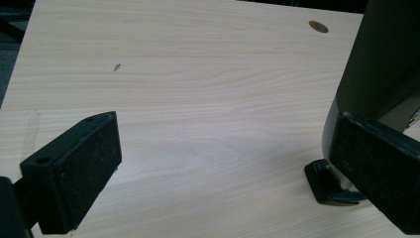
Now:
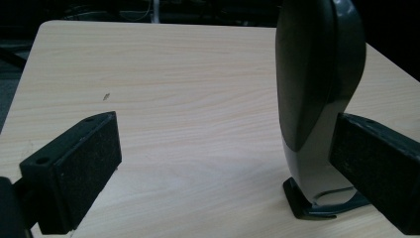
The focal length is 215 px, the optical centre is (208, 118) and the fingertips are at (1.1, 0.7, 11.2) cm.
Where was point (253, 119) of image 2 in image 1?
[272, 99]
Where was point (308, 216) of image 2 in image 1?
[331, 201]
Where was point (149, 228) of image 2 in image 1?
[168, 208]
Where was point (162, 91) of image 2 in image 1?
[177, 65]
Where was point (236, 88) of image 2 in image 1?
[253, 67]
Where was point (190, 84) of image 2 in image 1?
[206, 60]
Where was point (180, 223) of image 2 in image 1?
[201, 204]
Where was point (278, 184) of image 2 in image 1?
[300, 168]
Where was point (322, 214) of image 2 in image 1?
[345, 200]
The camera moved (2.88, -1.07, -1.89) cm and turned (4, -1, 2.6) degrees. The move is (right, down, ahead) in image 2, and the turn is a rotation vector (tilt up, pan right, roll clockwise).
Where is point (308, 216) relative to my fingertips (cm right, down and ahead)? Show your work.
Match in image 1: (331, 201)
Lens distortion: small
With the camera's turn undone = (331, 201) rotated by (-4, 1, -2.6) degrees = (344, 214)
Shift in x = 344 - 308 = 36 px
Pixels from centre = 344 - 208 = 136 px
Depth = (focal length · move right - pixels from centre · move ahead) / shift = (215 · 2.88 - 136 · (-1.89)) / 36 = (619.2 - (-257.04)) / 36 = 876.24 / 36 = 24.3 cm
Right of the camera ≈ 11.4 cm
Down from the camera ≈ 11.2 cm
From the fingertips = (right, down, depth) - fingertips = (11.4, 11.2, 24.3) - (1.1, 0.7, 11.2) = (10.3, 10.5, 13.1) cm
Would closing now pinch that exact spot? no
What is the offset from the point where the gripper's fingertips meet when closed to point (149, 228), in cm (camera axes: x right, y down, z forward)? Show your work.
Match in image 1: (168, 208)
Lens distortion: small
With the camera's turn undone = (168, 208) rotated by (-4, 1, -2.6) degrees = (175, 228)
Shift in x = 175 - 149 = 26 px
Pixels from centre = 175 - 208 = -33 px
Depth = (focal length · move right - pixels from centre · move ahead) / shift = (215 · 2.88 - (-33) · (-1.89)) / 26 = (619.2 - 62.37) / 26 = 556.83 / 26 = 21.4 cm
Right of the camera = (x - centre x) · depth / focal length = (149 - 208) · 21.4 / 215 = -5.9 cm
Down from the camera = (y - centre y) · depth / focal length = (228 - 118) · 21.4 / 215 = 10.9 cm
From the fingertips = (right, down, depth) - fingertips = (-5.9, 10.9, 21.4) - (1.1, 0.7, 11.2) = (-7.0, 10.2, 10.2) cm
Would closing now pinch that exact spot? no
